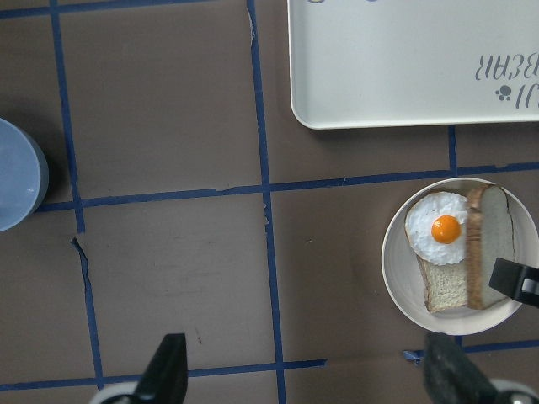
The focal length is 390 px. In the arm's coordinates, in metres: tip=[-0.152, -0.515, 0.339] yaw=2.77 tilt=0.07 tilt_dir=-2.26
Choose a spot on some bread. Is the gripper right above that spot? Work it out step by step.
Bread: pixel (489, 225)
Spot straight below the gripper: (278, 235)
Error right in the image ≈ 0.264 m
Error up in the image ≈ 0.008 m
Image right, in the arm's axes = (cos(yaw), sin(yaw)) = (cos(2.77), sin(2.77)) = (-0.932, 0.363)
Image up, in the arm's axes = (-sin(yaw), cos(yaw)) = (-0.363, -0.932)
Move = error right · image right + error up · image up = 0.264 · (-0.932, 0.363) + 0.008 · (-0.363, -0.932) = (-0.249, 0.088) m
Target = tip + move = (-0.152, -0.515) + (-0.249, 0.088) = (-0.401, -0.427) m
Length of the move = √((-0.249)² + 0.088²) = 0.264 m
Lined up (within 0.02 m)? 0.264 ≥ 0.02, so no
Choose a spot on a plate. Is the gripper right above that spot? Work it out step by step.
Plate: pixel (402, 279)
Spot straight below the gripper: (278, 235)
Error right in the image ≈ 0.158 m
Error up in the image ≈ -0.061 m
Image right, in the arm's axes = (cos(yaw), sin(yaw)) = (cos(2.77), sin(2.77)) = (-0.932, 0.363)
Image up, in the arm's axes = (-sin(yaw), cos(yaw)) = (-0.363, -0.932)
Move = error right · image right + error up · image up = 0.158 · (-0.932, 0.363) + (-0.061) · (-0.363, -0.932) = (-0.125, 0.114) m
Target = tip + move = (-0.152, -0.515) + (-0.125, 0.114) = (-0.277, -0.401) m
Length of the move = √((-0.125)² + 0.114²) = 0.169 m
Lined up (within 0.02 m)? 0.169 ≥ 0.02, so no
